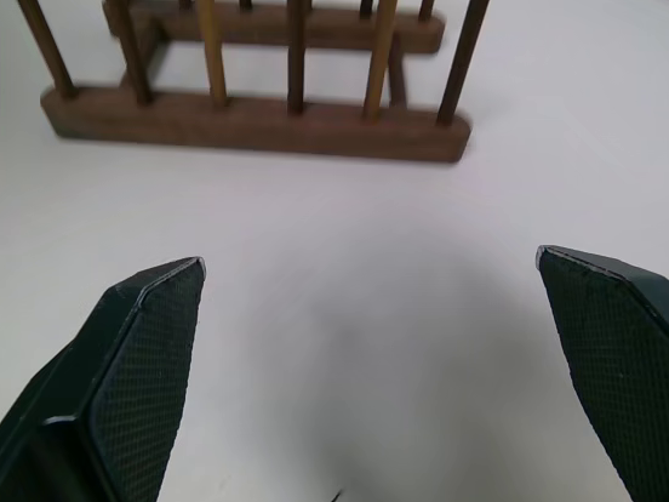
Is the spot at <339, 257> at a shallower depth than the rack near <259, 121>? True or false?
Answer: true
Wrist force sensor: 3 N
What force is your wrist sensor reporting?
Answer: 3 N
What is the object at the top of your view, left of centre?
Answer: It is a brown wooden rack with upright rods.
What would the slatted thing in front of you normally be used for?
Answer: Holding dishes upright to dry
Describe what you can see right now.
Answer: A brown wooden rack with upright rods stands on a smooth white surface, partly cut off by the top of the view. Two dark, textured gripper fingers reach in from the left and right sides, with empty surface between them.
